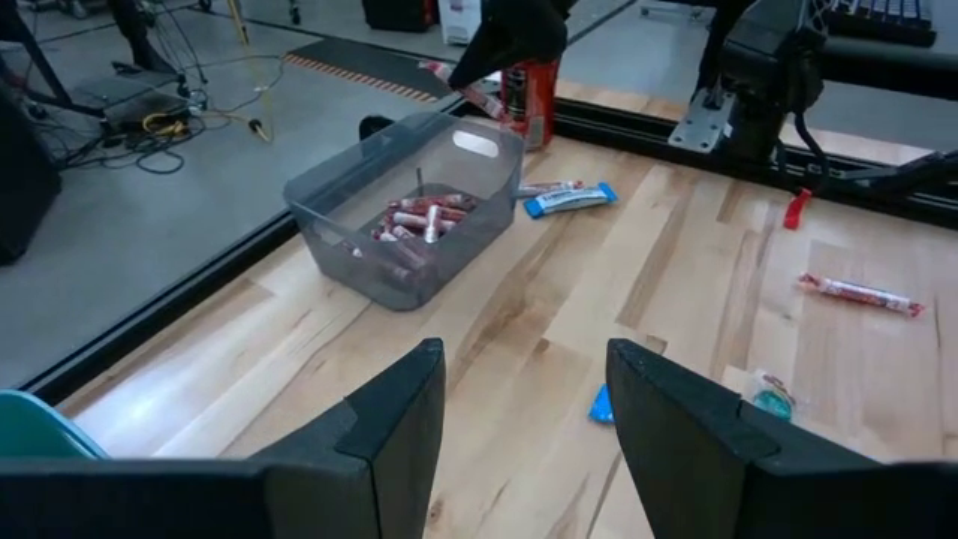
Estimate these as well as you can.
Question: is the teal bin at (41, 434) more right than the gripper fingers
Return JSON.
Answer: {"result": false}

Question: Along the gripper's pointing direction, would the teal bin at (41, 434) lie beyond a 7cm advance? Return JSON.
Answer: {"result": true}

